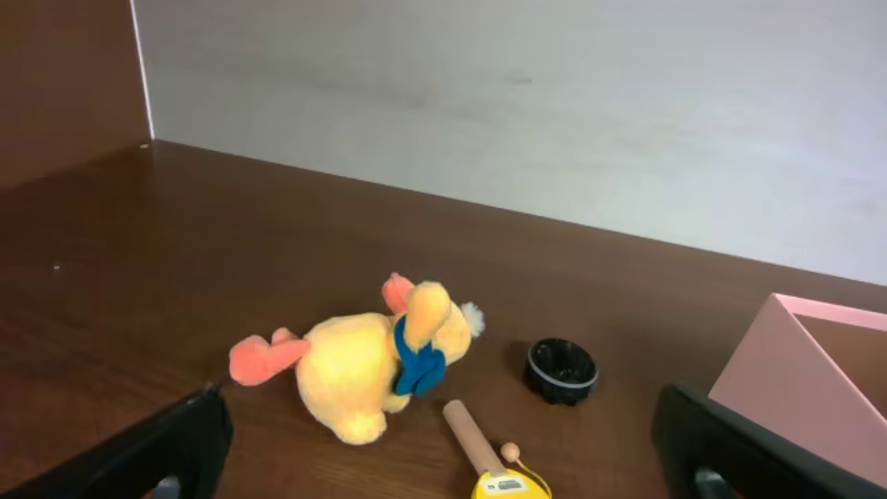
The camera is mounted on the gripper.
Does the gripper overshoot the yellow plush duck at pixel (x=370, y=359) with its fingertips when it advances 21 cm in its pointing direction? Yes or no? Yes
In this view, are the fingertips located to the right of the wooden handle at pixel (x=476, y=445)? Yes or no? No
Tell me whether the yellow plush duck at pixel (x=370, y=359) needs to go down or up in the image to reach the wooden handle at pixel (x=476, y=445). Down
